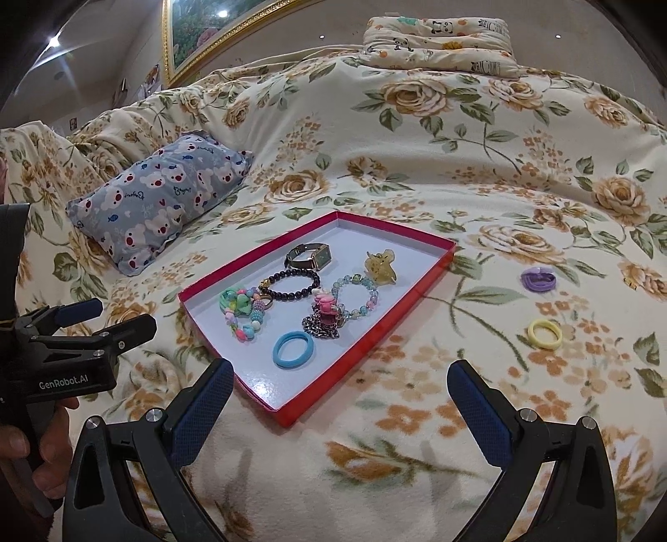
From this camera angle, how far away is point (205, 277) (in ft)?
0.952

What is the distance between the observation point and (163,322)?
0.976 feet

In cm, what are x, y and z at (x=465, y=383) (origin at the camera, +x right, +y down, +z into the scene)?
(5.1, 3.9, 8.9)

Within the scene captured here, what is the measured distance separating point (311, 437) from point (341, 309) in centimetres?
13.6

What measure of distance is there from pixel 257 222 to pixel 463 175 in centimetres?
49.0

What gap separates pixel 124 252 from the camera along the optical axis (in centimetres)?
46.0

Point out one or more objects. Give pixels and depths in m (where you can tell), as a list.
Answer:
- purple tie [538,278]
- floral blanket [417,146]: 0.520 m
- blue hair tie [292,349]
- yellow tie [544,333]
- watch [310,255]
- black bead bracelet [291,284]

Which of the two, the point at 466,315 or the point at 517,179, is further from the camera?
the point at 517,179

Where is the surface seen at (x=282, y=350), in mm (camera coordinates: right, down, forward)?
(-51, 58, 222)

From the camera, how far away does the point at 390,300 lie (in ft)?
0.871

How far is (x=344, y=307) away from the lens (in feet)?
0.849

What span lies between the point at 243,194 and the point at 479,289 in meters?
0.688

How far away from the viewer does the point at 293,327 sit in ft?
0.807

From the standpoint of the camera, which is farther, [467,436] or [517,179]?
[517,179]

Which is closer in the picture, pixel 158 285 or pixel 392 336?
pixel 392 336

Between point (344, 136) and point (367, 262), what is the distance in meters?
0.447

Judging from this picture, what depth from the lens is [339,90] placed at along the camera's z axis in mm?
532

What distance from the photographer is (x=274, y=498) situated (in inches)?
4.21
